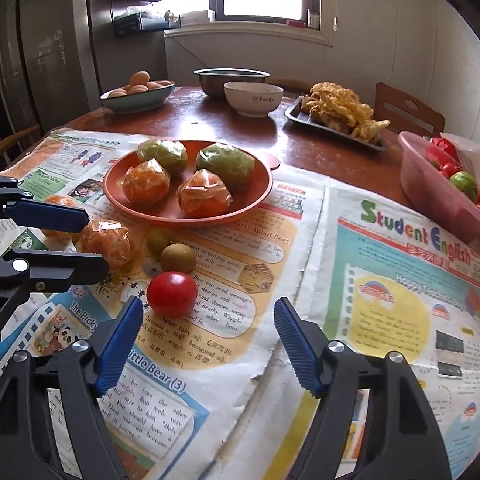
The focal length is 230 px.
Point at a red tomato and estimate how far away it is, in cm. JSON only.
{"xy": [171, 294], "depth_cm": 12.1}
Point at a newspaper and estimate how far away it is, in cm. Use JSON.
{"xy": [183, 390], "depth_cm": 10.5}
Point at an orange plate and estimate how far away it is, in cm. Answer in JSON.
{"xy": [169, 207], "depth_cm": 19.9}
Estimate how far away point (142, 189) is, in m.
0.178
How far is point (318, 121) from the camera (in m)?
0.373
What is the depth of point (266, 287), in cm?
14.7
